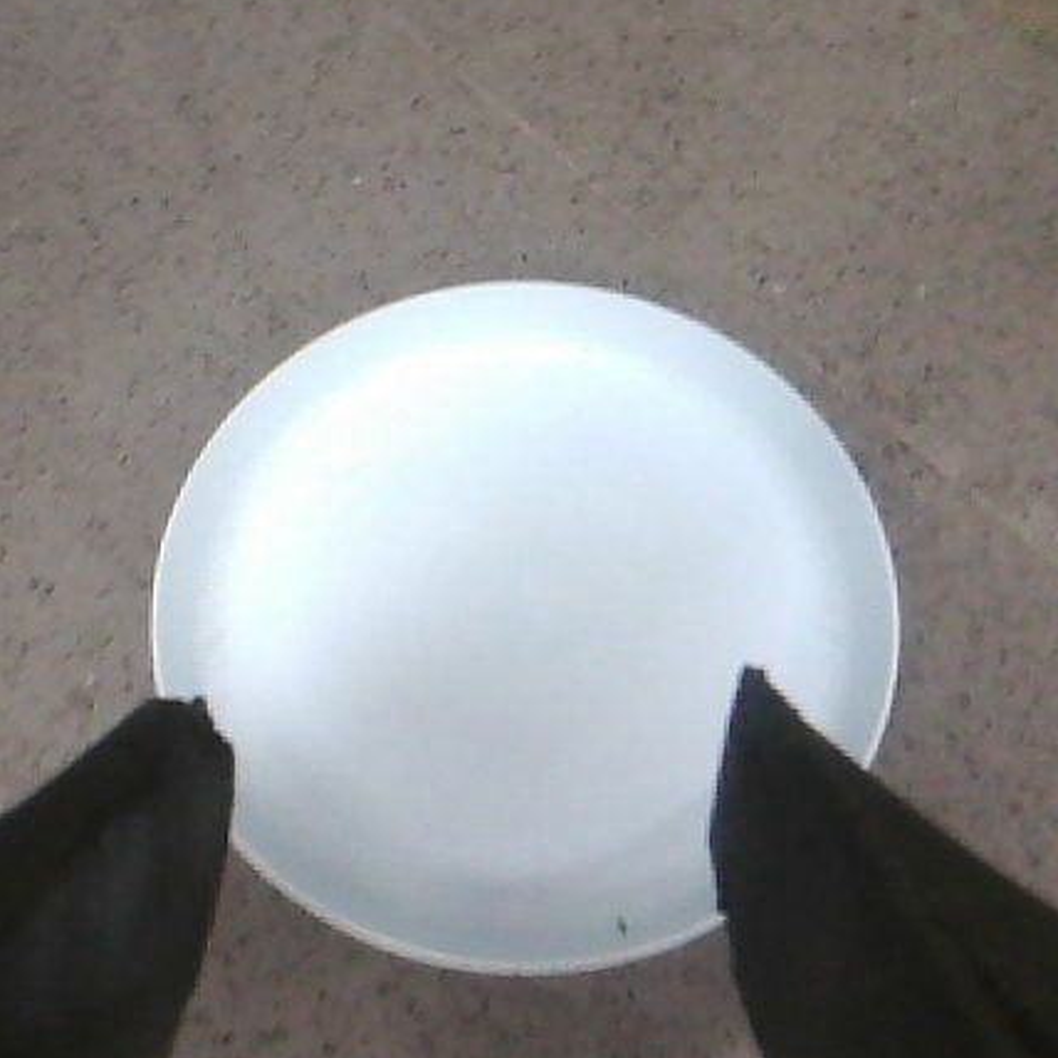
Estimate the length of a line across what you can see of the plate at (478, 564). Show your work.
Real size ≈ 18.0 cm
Edge pixels: (274, 885), (757, 362)
Size in the image = sqrt((757 - 274)^2 + (885 - 362)^2) = 712 px
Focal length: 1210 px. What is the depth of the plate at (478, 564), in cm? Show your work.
Depth = focal length * real size / size in the image = 1210 * 18.0 / 712 = 30.6 cm
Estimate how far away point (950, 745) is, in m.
0.300
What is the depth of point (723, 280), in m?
0.359
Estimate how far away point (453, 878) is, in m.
0.287
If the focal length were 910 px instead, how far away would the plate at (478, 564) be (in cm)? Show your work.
Depth = focal length * real size / size in the image = 910 * 18.0 / 712 = 23.0 cm
